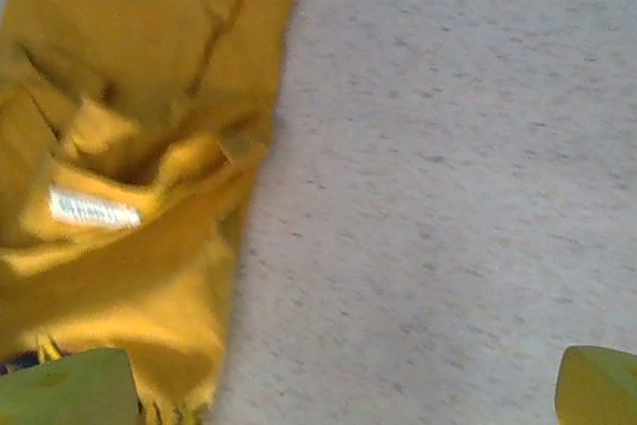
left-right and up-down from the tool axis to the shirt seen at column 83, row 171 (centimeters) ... left 14.3, then down 7.5
